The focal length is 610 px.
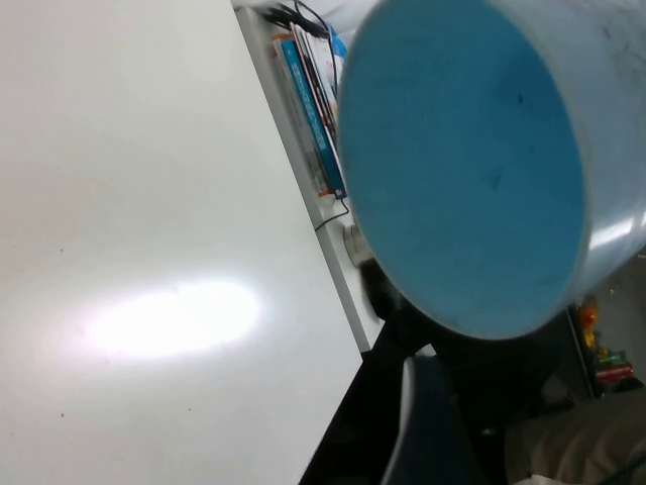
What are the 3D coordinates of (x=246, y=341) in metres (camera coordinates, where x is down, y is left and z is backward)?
(0.109, 0.087, -0.734)

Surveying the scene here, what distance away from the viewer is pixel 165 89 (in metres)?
0.747

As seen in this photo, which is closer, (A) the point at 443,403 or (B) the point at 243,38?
(A) the point at 443,403

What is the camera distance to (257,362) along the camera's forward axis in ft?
2.435

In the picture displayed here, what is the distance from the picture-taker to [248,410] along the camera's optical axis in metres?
0.684

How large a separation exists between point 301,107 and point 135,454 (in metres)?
0.895

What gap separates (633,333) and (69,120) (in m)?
3.255

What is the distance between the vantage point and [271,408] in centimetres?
73.7

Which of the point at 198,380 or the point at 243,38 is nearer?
the point at 198,380

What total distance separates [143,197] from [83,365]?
0.210 metres

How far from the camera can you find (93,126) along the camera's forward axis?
578 millimetres

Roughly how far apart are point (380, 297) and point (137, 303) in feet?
2.754

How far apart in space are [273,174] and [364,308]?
0.385 meters

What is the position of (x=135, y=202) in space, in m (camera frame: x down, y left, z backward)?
(-0.048, 0.181, -0.604)

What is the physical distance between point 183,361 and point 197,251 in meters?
0.144

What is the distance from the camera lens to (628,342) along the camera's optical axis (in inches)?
124.84

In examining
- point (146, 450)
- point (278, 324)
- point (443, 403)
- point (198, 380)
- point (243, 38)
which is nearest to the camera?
point (443, 403)

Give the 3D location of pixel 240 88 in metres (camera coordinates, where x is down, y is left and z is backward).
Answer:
(-0.268, 0.129, -1.008)

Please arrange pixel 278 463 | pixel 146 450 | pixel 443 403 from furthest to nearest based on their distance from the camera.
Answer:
1. pixel 278 463
2. pixel 146 450
3. pixel 443 403

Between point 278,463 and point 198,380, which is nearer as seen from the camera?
point 198,380

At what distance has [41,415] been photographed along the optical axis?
41.5 cm

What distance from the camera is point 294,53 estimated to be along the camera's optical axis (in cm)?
125.0

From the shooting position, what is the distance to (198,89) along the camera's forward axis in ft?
2.755
